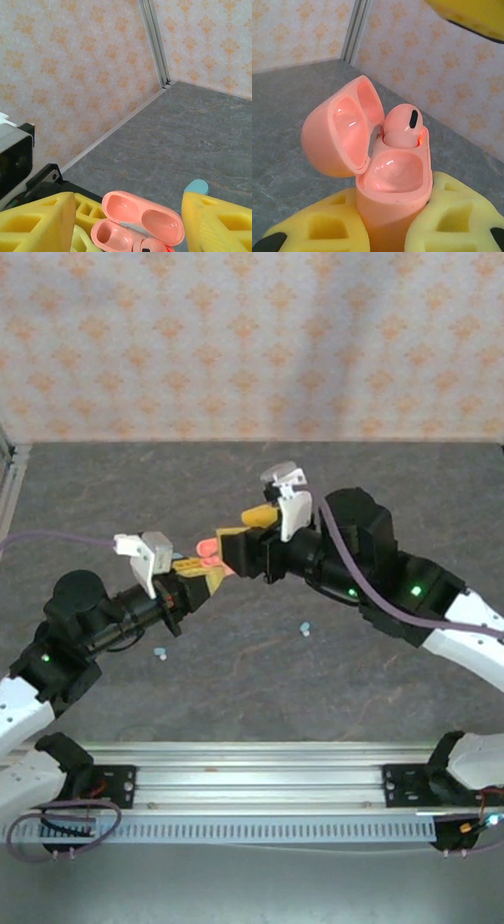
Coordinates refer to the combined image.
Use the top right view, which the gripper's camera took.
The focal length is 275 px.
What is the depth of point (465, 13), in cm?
11.6
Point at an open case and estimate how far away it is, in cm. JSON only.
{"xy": [392, 182], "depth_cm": 8.0}
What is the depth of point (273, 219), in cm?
38.6
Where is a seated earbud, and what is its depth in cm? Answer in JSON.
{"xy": [402, 126], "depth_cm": 10.0}
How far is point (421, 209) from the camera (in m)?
0.07
